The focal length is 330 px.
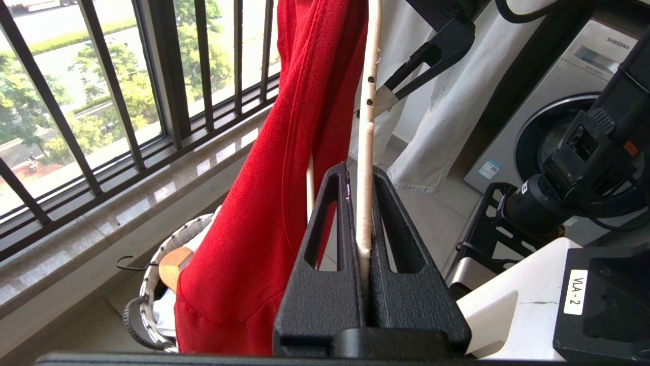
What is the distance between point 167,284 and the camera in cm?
65.7

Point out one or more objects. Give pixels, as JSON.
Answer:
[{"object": "laundry basket", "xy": [153, 284]}]

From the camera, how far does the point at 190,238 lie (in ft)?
2.375

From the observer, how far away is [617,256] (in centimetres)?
19.2

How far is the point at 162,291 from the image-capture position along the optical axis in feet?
2.217

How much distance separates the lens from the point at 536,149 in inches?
38.61

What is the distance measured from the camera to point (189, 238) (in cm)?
72.1
